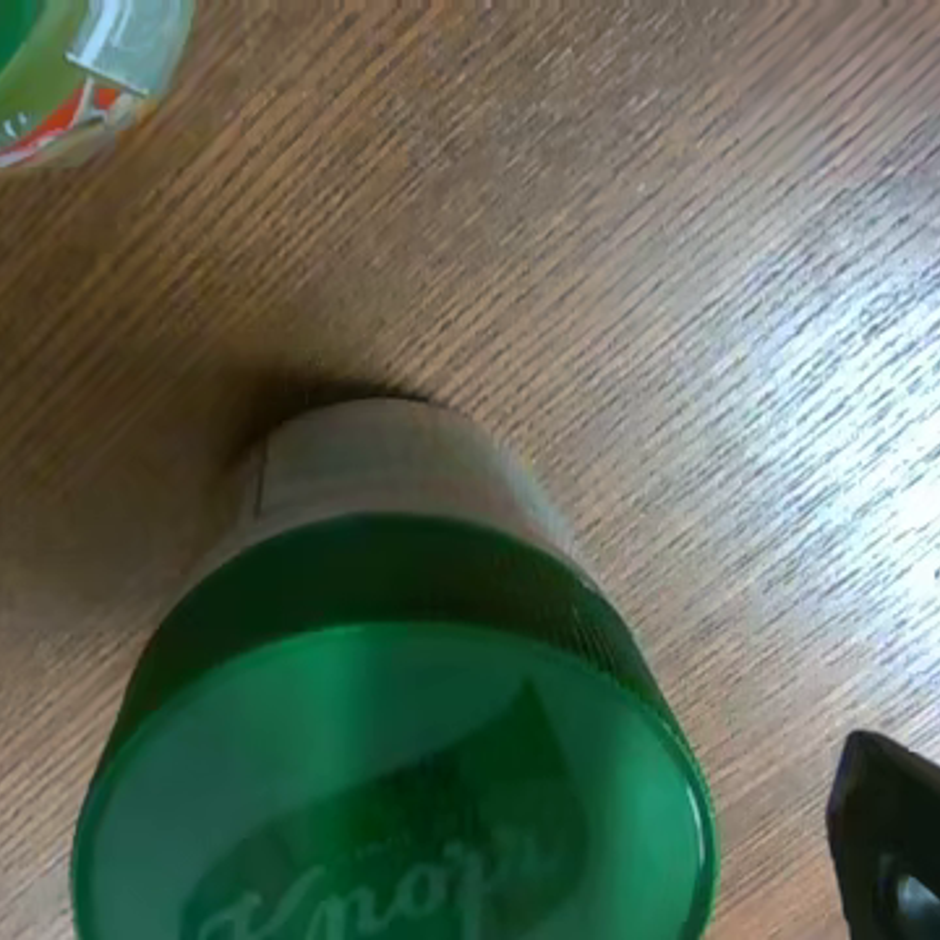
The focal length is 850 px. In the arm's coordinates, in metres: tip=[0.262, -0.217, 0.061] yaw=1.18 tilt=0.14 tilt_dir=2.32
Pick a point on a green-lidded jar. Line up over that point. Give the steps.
Green-lidded jar: at (395, 758)
Spot straight below the gripper: (397, 778)
Gap right in the image ≈ -0.001 m
Gap up in the image ≈ 0.013 m
Image right, in the arm's axes = (cos(yaw), sin(yaw)) = (cos(1.18), sin(1.18)) = (0.381, 0.925)
Image up, in the arm's axes = (-sin(yaw), cos(yaw)) = (-0.925, 0.381)
Move = gap right × image right + gap up × image up = -0.001 × (0.381, 0.925) + 0.013 × (-0.925, 0.381) = (-0.012, 0.004) m
Target = tip + move = (0.262, -0.217) + (-0.012, 0.004) = (0.250, -0.213) m
Distance to move = √((-0.012)² + 0.004²) = 0.013 m
Already lined up (within 0.02 m)? 0.013 < 0.02, so yes
